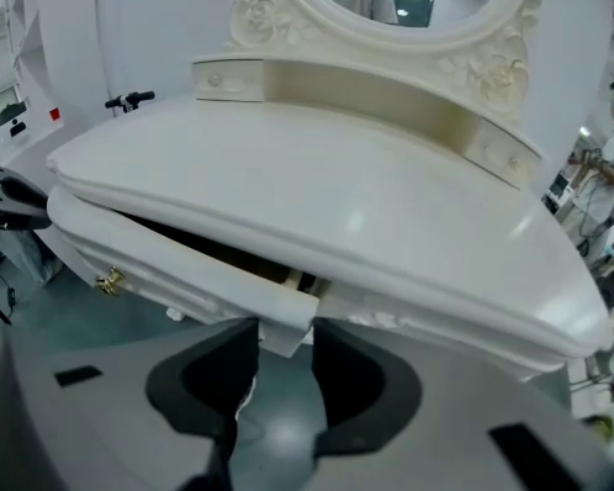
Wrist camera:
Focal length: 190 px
Given point x=125, y=228 and point x=142, y=122, the farther one from the lens is point x=142, y=122.
Point x=388, y=167 sits 6.5 in from the camera.
The distance between the camera and point x=263, y=82 comes out to 10.0 in.
Looking at point x=173, y=91 and point x=423, y=131, the one further back is point x=173, y=91.
Along the camera's viewing axis, point x=236, y=69 is 9.0 in out.
